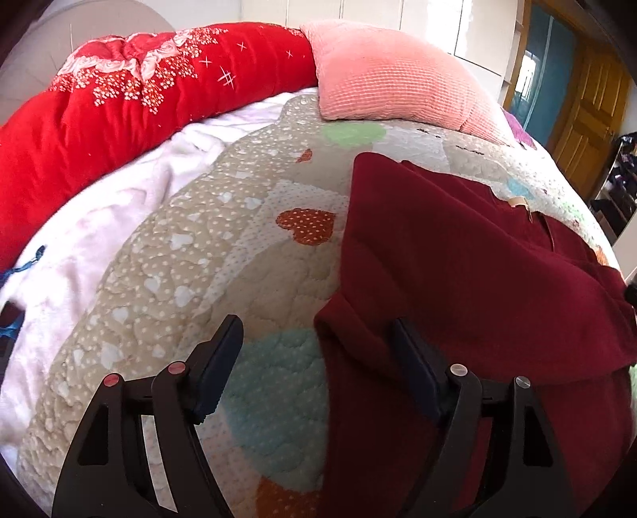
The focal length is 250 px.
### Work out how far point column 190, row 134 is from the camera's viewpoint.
290 millimetres

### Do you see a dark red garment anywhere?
Yes

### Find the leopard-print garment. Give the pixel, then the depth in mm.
I'd need a view that shows the leopard-print garment, and this one doesn't.

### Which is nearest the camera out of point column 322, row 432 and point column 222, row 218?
Point column 322, row 432

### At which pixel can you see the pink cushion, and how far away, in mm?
column 394, row 76, 279 millimetres

